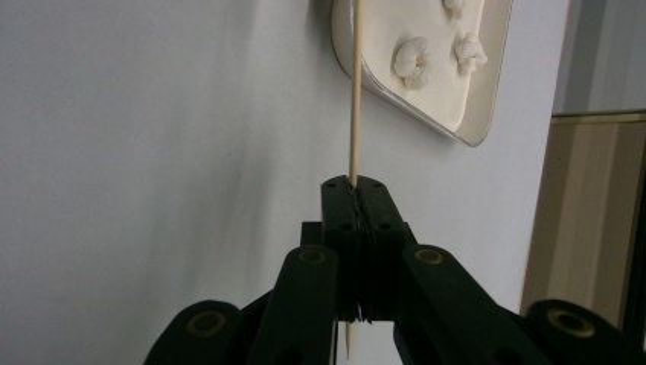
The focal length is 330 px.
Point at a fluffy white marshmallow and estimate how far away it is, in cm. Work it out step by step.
Pixel: (412, 64)
Opposite edges: (412, 38), (412, 88)
Apparent size = 88 - 38 = 50 px
True size ~ 2.5 cm
Depth = focal length * true size / apparent size = 330 * 2.5 / 50 = 16.5 cm
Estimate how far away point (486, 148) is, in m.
0.274
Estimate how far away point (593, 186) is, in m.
1.218
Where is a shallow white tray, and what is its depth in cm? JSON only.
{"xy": [451, 105], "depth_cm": 21.9}
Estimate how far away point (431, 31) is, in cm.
19.4
